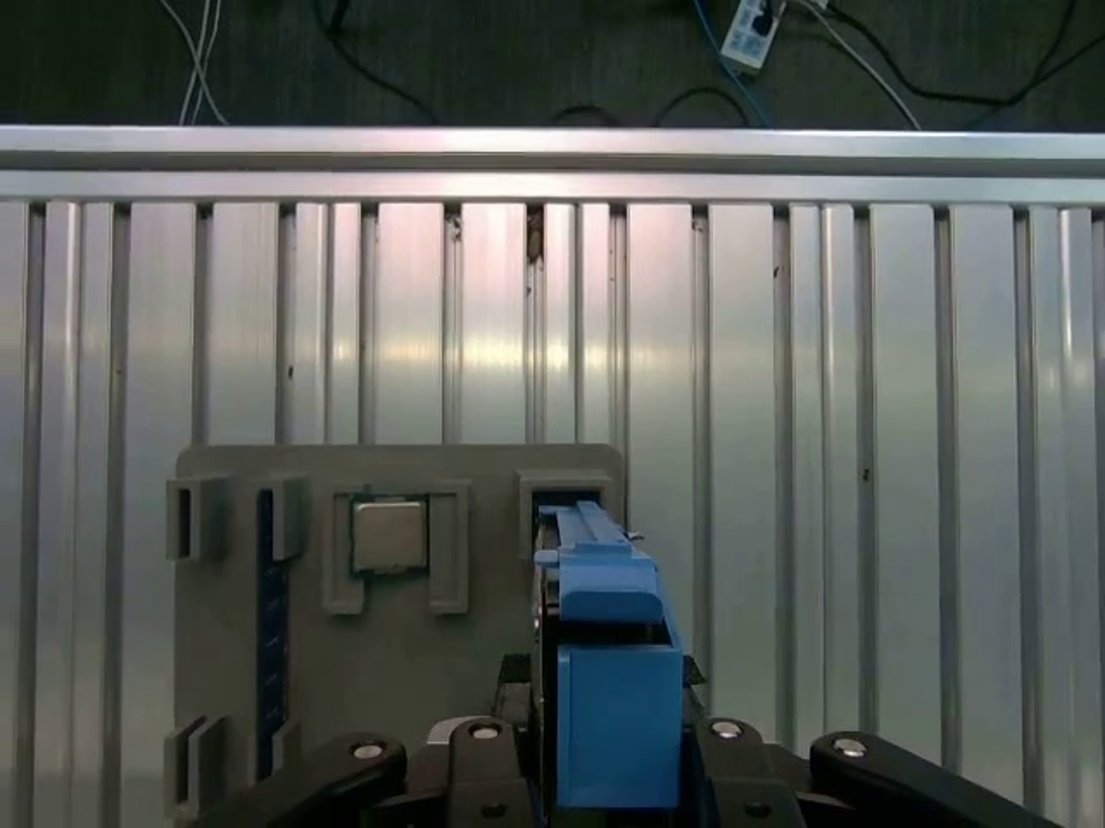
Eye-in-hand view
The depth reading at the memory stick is 29cm.
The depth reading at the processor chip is 31cm.
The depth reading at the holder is 31cm.
